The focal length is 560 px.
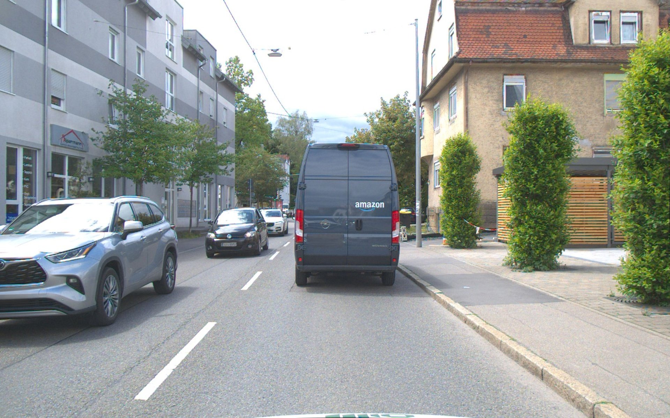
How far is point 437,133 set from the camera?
3286cm

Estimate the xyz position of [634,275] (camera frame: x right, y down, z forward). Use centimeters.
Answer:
(421, 95, 806)

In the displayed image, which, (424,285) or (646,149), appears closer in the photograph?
(646,149)

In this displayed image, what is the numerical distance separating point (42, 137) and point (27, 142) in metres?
0.92

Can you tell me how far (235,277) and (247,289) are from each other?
2.19 metres

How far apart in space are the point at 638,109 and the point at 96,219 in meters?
9.19

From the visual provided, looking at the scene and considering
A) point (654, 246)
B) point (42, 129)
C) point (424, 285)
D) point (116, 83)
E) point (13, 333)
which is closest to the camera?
point (13, 333)

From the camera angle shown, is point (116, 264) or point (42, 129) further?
point (42, 129)

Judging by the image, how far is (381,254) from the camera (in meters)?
10.5

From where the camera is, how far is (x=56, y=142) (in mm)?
20586

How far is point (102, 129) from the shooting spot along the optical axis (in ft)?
79.8

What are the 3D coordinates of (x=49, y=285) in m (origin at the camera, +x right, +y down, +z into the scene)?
(-3.48, 0.91, 6.73)

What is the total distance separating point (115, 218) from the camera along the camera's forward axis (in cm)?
911

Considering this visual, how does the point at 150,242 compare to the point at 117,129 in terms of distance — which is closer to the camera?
the point at 150,242

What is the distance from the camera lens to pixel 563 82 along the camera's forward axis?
88.2 ft

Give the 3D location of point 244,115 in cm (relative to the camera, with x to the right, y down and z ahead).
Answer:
(-1201, -1082, 7077)

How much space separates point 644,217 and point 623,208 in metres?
0.32

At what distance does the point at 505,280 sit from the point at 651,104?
449 centimetres

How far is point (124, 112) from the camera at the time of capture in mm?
23094

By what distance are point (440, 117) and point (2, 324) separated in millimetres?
26913

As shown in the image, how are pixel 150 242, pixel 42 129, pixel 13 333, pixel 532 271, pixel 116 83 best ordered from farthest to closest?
pixel 116 83
pixel 42 129
pixel 532 271
pixel 150 242
pixel 13 333

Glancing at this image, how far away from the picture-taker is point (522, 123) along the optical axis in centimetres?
1273

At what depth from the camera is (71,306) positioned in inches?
275
